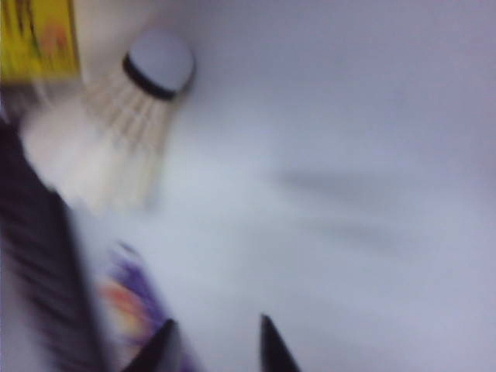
(1) State which way the yellow label @ 39,46 must move sideways for it to be horizontally centred in the photo.
Solution: Right.
(2) the spot where the shuttlecock @ 94,147 is: what camera-relative move (left/right, up/down, forward/back) gets the yellow label @ 39,46 there?
Solution: 4.6 cm to the right, 5.9 cm down and 3.5 cm back.
